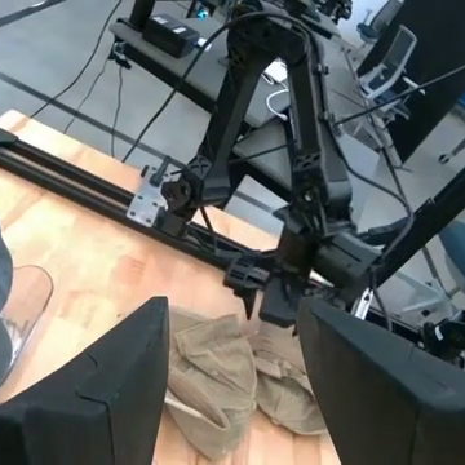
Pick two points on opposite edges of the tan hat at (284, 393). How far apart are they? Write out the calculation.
Actual span: about 16.2 cm
Edges: (264, 327), (297, 433)
Span in the image = sqrt((297 - 264)^2 + (433 - 327)^2) = 111 px
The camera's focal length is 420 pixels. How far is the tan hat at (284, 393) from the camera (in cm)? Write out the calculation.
Depth = focal length * actual span / span in the image = 420 * 16.2 / 111 = 61.3 cm
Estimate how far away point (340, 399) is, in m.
0.08
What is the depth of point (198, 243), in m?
0.78
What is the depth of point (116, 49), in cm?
109.9
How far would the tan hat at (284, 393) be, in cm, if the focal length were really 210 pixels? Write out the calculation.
Depth = focal length * actual span / span in the image = 210 * 16.2 / 111 = 30.6 cm
